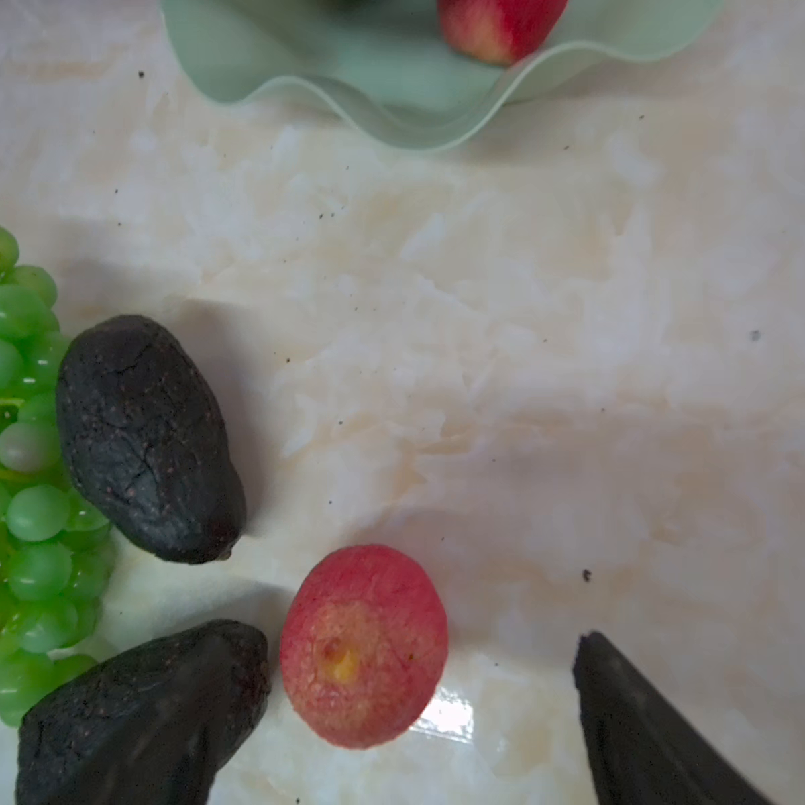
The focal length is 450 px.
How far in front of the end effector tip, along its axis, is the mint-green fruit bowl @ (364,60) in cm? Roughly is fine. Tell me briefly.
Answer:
19 centimetres ahead.
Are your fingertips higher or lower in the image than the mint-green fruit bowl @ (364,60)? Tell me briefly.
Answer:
The fingertips are lower in the image.
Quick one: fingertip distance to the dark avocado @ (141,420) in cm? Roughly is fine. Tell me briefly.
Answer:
Roughly 11 centimetres.
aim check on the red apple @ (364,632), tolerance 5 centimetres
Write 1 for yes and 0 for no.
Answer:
1
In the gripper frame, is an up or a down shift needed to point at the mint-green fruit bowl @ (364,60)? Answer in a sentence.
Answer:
Shift up.
